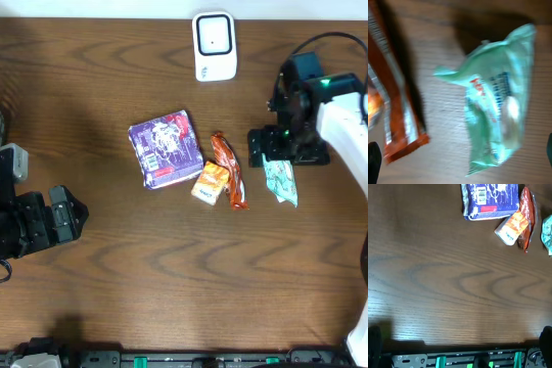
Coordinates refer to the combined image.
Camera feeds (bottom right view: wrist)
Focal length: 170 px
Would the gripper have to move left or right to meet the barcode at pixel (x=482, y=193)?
right

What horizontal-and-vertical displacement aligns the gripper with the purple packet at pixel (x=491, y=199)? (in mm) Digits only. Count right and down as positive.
(66, -65)

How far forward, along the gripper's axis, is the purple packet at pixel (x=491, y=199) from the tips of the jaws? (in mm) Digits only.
313

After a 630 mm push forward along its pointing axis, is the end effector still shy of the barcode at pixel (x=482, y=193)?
no

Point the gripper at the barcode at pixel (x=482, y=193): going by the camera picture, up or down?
up

